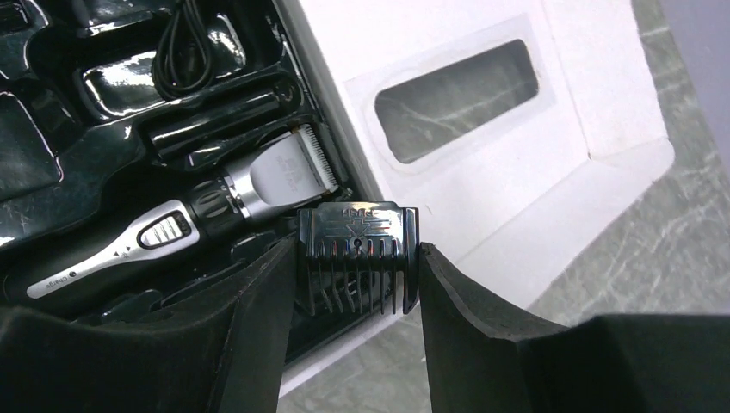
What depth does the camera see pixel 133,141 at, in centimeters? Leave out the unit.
17.4

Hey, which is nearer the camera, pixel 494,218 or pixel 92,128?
pixel 92,128

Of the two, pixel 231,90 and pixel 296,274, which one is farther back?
pixel 231,90

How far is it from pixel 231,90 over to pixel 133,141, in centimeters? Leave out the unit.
5.2

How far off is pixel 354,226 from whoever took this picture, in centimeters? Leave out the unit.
14.5

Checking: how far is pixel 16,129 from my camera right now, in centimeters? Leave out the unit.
16.0

